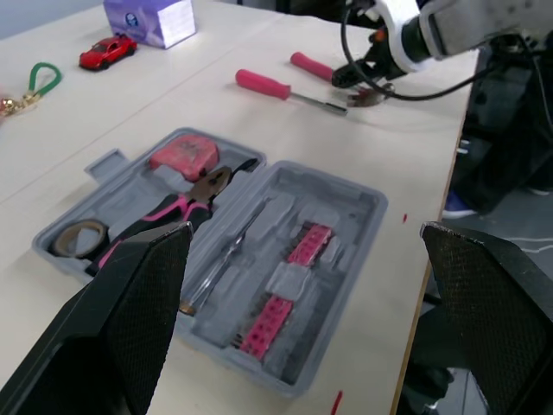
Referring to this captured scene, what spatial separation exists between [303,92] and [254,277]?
0.314 metres

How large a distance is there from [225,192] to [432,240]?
24.1 cm

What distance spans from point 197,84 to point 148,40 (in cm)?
17.1

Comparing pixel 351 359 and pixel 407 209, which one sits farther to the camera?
pixel 407 209

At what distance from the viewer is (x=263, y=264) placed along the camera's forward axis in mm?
269

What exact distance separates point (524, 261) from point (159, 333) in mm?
80

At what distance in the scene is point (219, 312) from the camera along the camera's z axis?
240 millimetres

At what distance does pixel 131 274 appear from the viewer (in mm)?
65

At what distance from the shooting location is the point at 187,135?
1.217 feet

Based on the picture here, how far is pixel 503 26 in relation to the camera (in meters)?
0.304

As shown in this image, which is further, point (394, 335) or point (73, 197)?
point (73, 197)

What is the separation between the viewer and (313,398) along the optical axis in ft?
0.680

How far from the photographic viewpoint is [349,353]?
0.748 ft

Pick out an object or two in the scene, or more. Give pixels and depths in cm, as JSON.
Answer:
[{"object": "tool case", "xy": [344, 205], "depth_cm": 32.1}]

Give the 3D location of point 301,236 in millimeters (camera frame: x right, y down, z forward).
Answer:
(17, 24, 285)

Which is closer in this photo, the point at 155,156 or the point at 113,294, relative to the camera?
the point at 113,294

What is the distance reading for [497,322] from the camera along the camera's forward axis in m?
0.068

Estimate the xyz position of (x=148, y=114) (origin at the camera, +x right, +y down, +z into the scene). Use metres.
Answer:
(-0.172, -0.122, 0.437)
